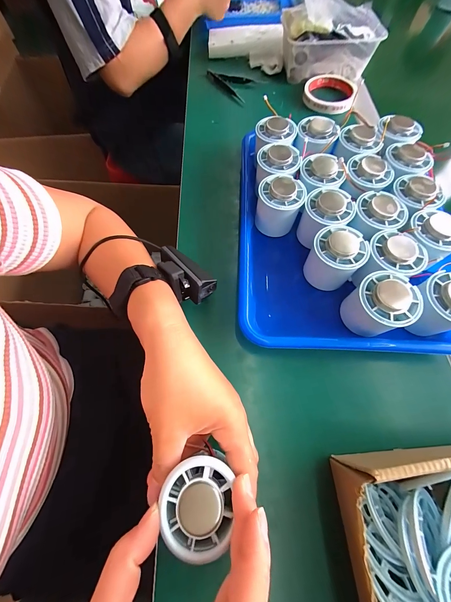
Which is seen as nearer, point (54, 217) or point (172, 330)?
point (172, 330)

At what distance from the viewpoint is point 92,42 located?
0.439 m

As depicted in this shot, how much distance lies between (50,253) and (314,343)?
0.282m

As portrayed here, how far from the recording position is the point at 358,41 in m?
0.399

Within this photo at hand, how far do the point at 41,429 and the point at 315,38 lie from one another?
649mm

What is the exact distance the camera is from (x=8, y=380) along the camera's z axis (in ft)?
0.583

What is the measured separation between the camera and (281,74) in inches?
17.68

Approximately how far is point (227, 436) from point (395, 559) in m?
0.136

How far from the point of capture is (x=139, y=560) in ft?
0.467

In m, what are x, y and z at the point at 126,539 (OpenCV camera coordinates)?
(-0.061, 0.147, 0.146)

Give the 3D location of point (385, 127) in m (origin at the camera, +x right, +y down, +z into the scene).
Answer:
(0.203, -0.220, 0.302)

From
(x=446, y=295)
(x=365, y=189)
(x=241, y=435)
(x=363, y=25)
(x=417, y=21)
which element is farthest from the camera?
(x=417, y=21)

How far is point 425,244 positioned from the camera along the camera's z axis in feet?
0.791

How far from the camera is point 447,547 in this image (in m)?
0.148

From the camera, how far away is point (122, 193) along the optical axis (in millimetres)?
710

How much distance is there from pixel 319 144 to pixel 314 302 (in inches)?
8.18

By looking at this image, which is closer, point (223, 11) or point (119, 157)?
point (223, 11)

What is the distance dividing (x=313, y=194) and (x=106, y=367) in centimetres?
47.1

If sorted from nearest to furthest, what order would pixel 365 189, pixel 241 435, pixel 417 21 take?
pixel 241 435
pixel 365 189
pixel 417 21

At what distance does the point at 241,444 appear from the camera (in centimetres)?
17.5

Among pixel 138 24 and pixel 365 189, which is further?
pixel 138 24

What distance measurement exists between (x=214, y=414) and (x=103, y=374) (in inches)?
15.25

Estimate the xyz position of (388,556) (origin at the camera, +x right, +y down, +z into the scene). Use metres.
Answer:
(0.111, 0.173, 0.161)
